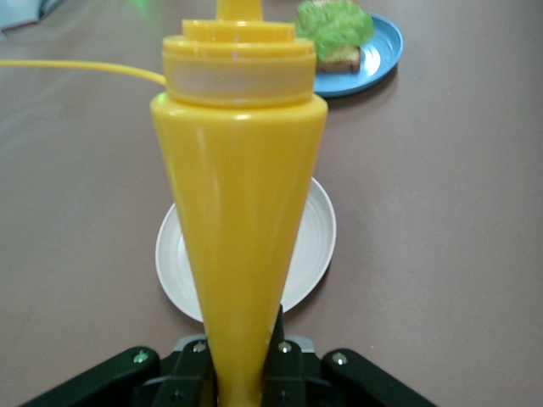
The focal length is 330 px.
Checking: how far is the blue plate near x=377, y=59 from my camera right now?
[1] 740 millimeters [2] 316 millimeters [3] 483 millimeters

[3]

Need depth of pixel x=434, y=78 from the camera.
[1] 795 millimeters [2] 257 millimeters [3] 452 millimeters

[3]

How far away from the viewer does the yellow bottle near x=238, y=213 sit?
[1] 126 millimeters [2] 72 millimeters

[2]

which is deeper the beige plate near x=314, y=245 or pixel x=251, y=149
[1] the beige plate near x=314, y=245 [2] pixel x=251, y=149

[1]

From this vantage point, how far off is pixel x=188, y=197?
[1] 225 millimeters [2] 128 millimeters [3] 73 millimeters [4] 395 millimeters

[3]

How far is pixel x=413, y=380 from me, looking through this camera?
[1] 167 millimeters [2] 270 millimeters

[2]

